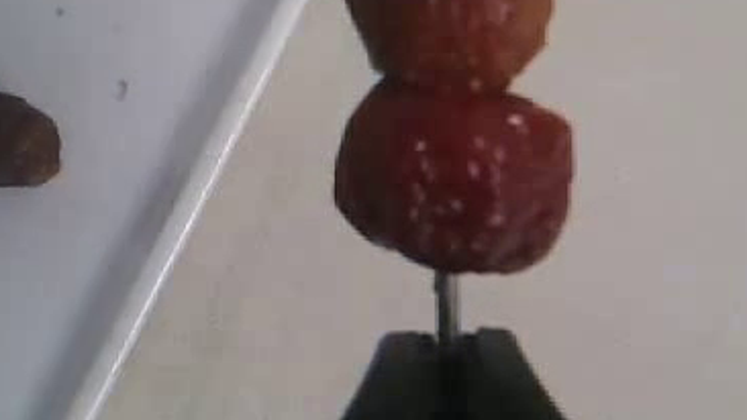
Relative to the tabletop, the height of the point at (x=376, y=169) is 6 inches.
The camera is 10 inches above the tabletop.
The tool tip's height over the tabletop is 5 inches.
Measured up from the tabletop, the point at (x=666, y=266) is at 0 inches.
